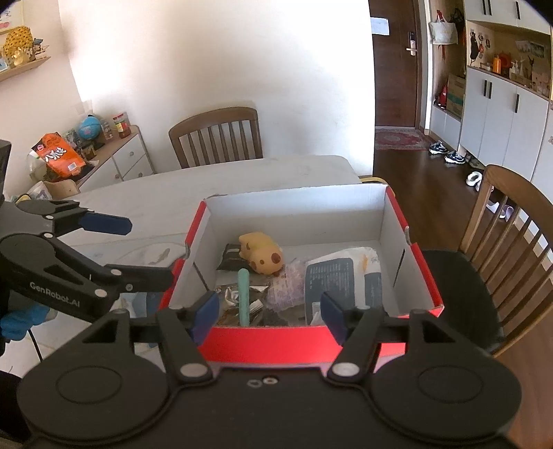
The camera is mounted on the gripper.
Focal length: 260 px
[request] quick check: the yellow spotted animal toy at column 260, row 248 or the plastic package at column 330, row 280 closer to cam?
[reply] plastic package
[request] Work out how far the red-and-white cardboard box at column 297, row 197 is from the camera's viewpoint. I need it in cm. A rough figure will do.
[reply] 37
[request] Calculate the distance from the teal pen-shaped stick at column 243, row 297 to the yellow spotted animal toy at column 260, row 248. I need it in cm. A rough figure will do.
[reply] 7
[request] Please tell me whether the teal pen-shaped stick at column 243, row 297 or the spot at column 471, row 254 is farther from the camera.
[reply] spot at column 471, row 254
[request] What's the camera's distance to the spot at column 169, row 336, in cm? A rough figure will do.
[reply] 7
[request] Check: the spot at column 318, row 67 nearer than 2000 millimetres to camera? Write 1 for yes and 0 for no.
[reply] 1
